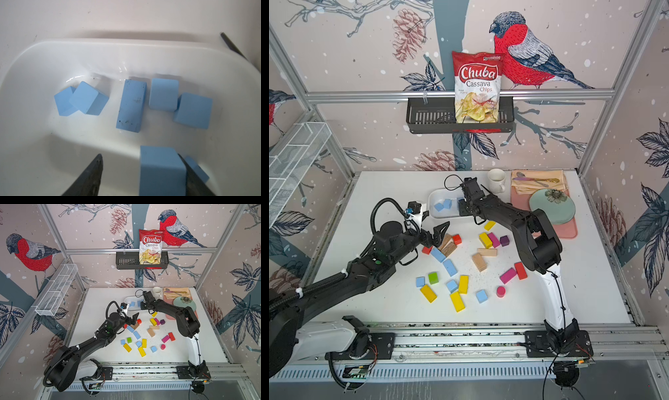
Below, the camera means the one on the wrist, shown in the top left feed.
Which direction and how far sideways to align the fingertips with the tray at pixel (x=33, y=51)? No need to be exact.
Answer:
left by 114 millimeters
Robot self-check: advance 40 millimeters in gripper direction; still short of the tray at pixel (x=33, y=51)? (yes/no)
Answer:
yes
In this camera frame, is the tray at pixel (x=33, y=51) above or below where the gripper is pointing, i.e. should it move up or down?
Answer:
up
